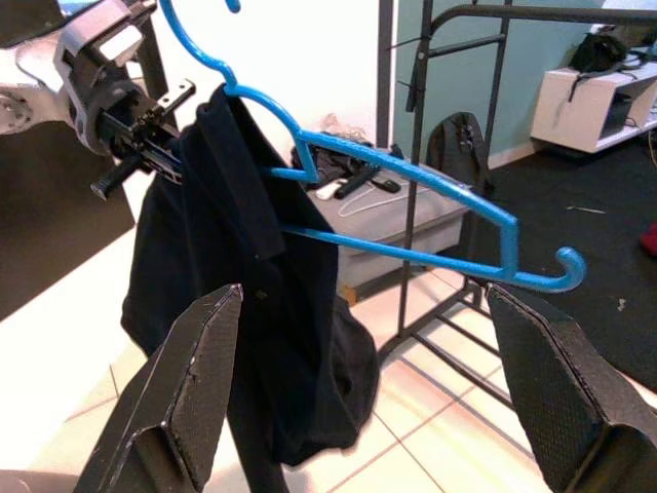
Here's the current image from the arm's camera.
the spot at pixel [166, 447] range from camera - 0.068 m
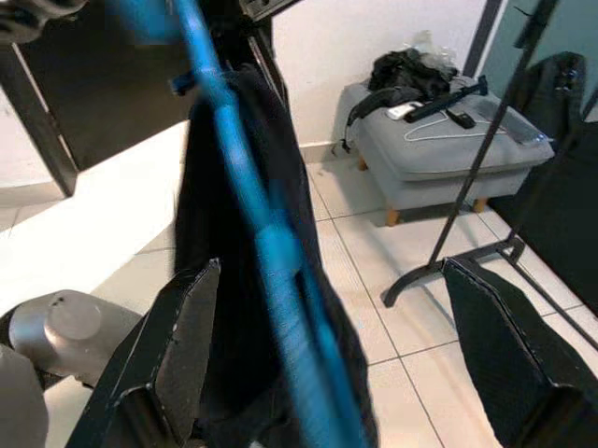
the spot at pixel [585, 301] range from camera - 1.095 m
